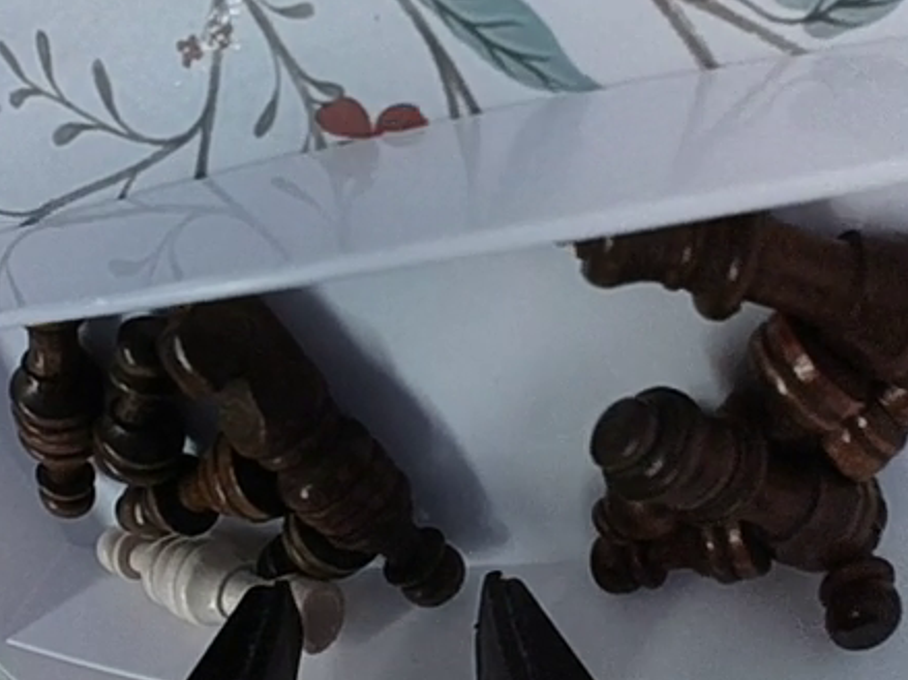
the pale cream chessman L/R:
Left.
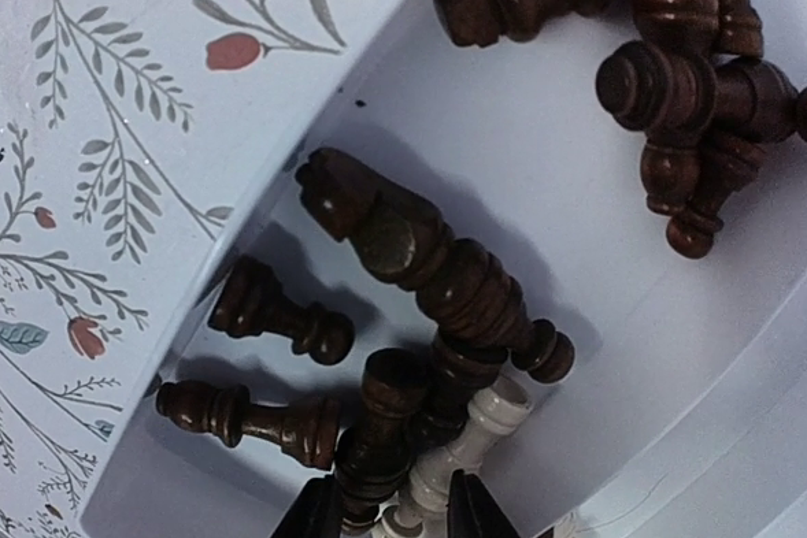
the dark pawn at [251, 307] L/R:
Left.
